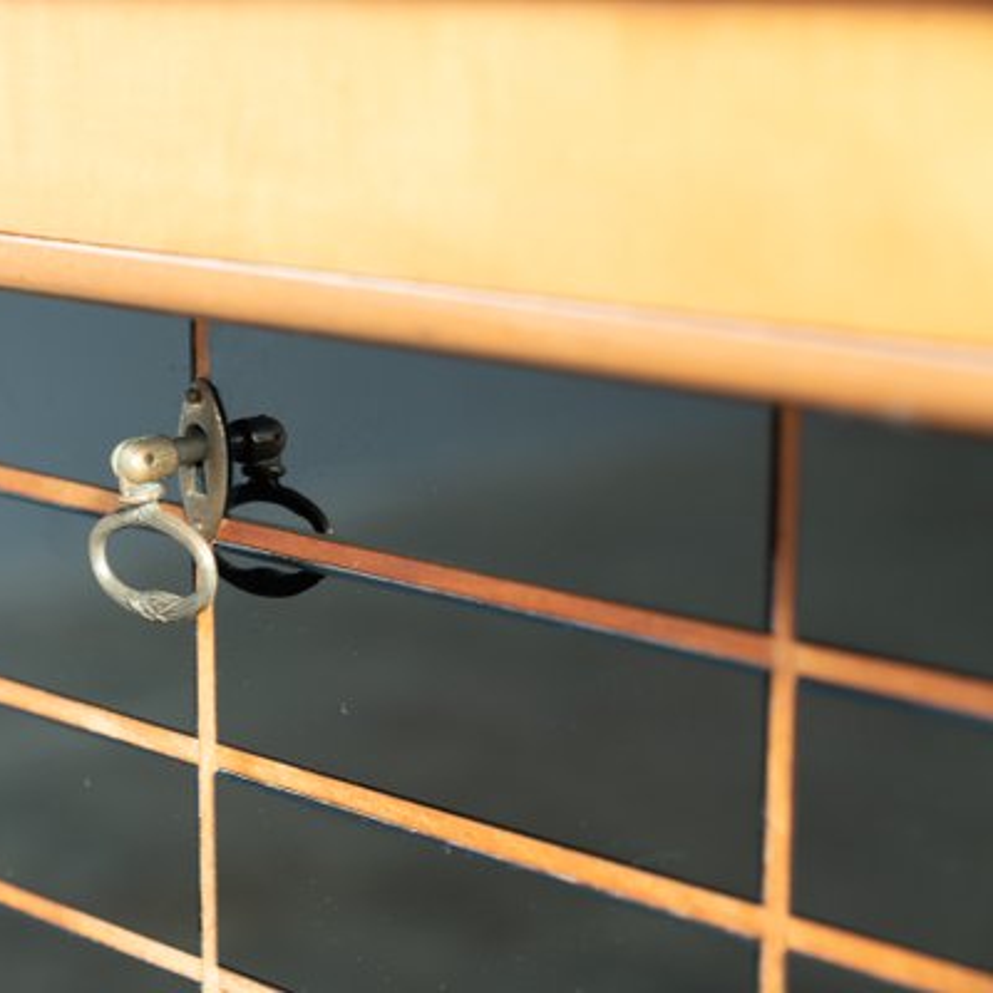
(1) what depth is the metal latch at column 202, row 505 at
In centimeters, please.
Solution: 74.1 cm
